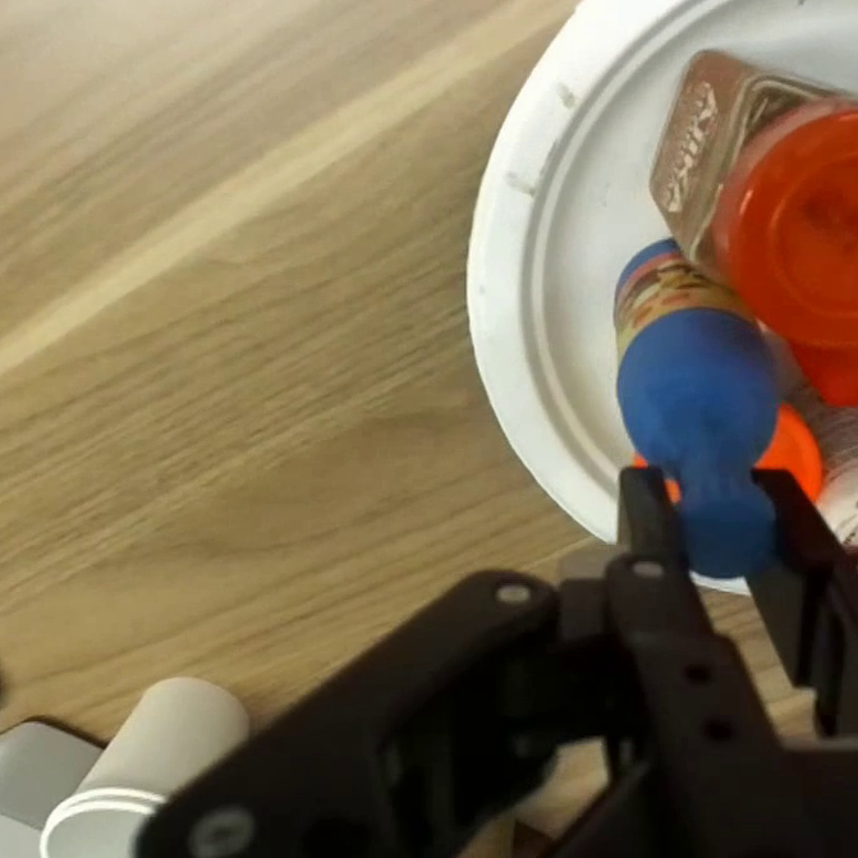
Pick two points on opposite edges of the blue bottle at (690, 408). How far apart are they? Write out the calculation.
True size ≈ 3.1 cm
Edge pixels: (621, 410), (777, 407)
Apparent size = √((777 − 621)² + (410 − 407)²) = 156 px
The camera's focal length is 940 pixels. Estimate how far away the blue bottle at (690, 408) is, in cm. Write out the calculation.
Distance = focal length × true size ÷ apparent size = 940 × 3.1 ÷ 156 = 18.7 cm
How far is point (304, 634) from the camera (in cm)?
35.9
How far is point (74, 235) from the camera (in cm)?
28.6
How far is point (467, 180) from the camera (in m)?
0.273
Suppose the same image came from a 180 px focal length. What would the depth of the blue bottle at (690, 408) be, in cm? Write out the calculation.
Distance = focal length × true size ÷ apparent size = 180 × 3.1 ÷ 156 = 3.6 cm
